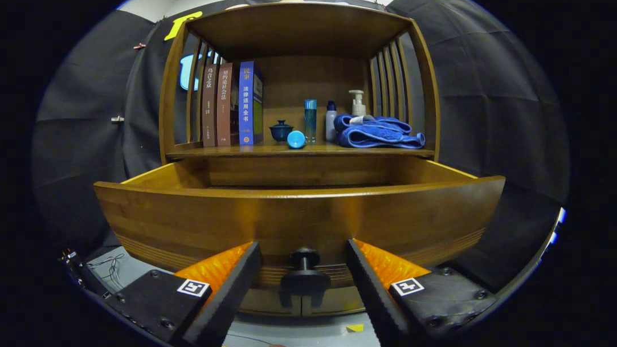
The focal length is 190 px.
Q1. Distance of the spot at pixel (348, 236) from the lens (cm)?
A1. 14.2 cm

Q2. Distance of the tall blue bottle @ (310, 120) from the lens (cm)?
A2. 52.8 cm

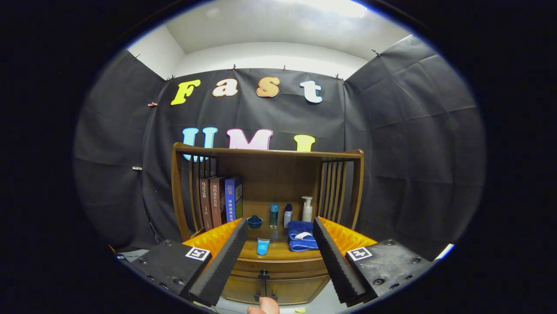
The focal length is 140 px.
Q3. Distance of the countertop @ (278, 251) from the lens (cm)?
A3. 39.6 cm

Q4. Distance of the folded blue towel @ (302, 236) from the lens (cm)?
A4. 41.3 cm

